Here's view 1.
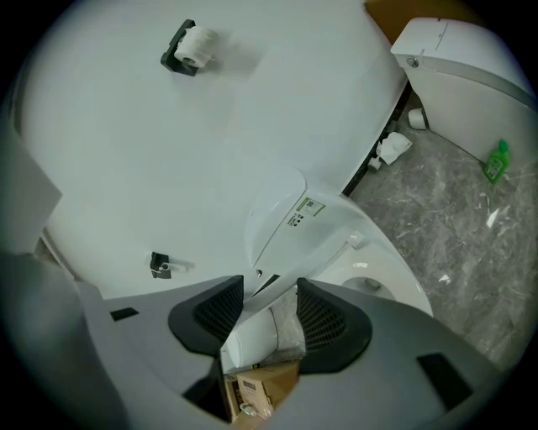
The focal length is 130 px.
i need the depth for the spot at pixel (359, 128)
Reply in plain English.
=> The spot at pixel (359, 128) appears at a camera distance of 50.1 centimetres.
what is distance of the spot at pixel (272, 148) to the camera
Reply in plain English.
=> Looking through the camera, the spot at pixel (272, 148) is about 48.9 centimetres away.
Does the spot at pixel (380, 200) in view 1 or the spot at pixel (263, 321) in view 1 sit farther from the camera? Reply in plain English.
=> Checking the spot at pixel (380, 200) in view 1 against the spot at pixel (263, 321) in view 1, the farther from the camera turns out to be the spot at pixel (263, 321) in view 1.
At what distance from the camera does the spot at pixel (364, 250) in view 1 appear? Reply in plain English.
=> The spot at pixel (364, 250) in view 1 is at a depth of 27.8 centimetres.
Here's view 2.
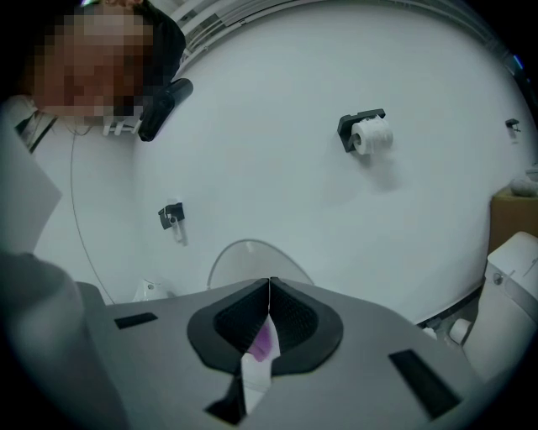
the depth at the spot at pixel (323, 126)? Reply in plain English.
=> The spot at pixel (323, 126) has a depth from the camera of 41.1 centimetres.
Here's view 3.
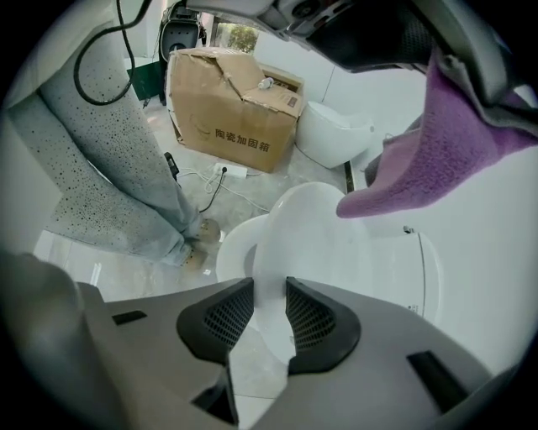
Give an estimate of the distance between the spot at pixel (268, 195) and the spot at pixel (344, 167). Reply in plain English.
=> The spot at pixel (268, 195) and the spot at pixel (344, 167) sit about 109.8 centimetres from each other.
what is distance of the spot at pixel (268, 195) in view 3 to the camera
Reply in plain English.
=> In camera coordinates, the spot at pixel (268, 195) in view 3 has a depth of 81.6 centimetres.
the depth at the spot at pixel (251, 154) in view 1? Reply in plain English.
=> The estimated depth of the spot at pixel (251, 154) in view 1 from the camera is 48.4 centimetres.
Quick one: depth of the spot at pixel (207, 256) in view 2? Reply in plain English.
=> From where the picture was taken, the spot at pixel (207, 256) in view 2 is about 69.8 centimetres away.
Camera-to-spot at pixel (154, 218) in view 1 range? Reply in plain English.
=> The distance from the camera to the spot at pixel (154, 218) in view 1 is 51.6 centimetres.
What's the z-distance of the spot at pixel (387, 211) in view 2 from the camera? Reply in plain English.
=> The camera sees the spot at pixel (387, 211) in view 2 at a depth of 36.5 centimetres.
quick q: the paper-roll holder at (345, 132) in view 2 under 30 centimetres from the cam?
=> no
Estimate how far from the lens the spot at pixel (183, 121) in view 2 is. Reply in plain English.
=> The spot at pixel (183, 121) in view 2 is at a depth of 68.3 centimetres.
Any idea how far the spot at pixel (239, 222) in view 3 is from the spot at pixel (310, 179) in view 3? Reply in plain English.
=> The vector from the spot at pixel (239, 222) in view 3 to the spot at pixel (310, 179) in view 3 has a length of 72.5 centimetres.
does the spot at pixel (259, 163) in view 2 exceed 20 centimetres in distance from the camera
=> yes
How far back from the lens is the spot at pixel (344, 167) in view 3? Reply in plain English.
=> The distance from the camera to the spot at pixel (344, 167) in view 3 is 130.4 centimetres.
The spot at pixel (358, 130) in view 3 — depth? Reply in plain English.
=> The depth of the spot at pixel (358, 130) in view 3 is 75.1 centimetres.
